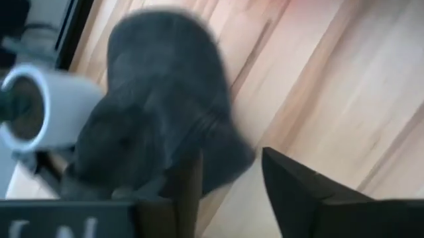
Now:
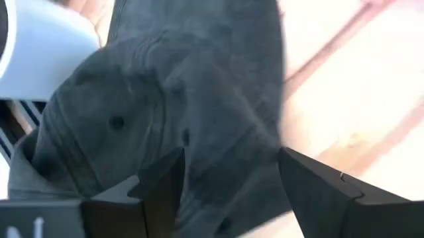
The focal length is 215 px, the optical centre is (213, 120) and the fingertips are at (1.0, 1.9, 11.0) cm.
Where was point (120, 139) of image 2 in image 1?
[129, 154]
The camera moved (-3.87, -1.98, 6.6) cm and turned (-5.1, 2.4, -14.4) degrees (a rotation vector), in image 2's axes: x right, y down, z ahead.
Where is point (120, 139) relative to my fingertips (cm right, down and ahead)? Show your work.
Match in image 1: (129, 154)
Lens distortion: small
Corrected for the turn = (129, 154) rotated by (5.1, -2.4, 14.4) degrees = (116, 112)
Shift in y = 112 - 139 = -27 px
Pixels from centre = 112 - 120 = -8 px
Depth = (focal length * move down - pixels from centre * move ahead) / shift = (215 * (-1.98) - (-8) * 6.6) / (-27) = (-425.7 - (-52.8)) / (-27) = -372.9 / (-27) = 13.8 cm
Right of the camera = (x - centre x) * depth / focal length = (120 - 213) * 13.8 / 215 = -6.0 cm
Down from the camera = (y - centre y) * depth / focal length = (139 - 120) * 13.8 / 215 = 1.2 cm
Offset = (right, down, depth) - fingertips = (-6.0, 1.2, 13.8) - (1.0, 1.9, 11.0) = (-7.0, -0.7, 2.8) cm
Between the fingers? no
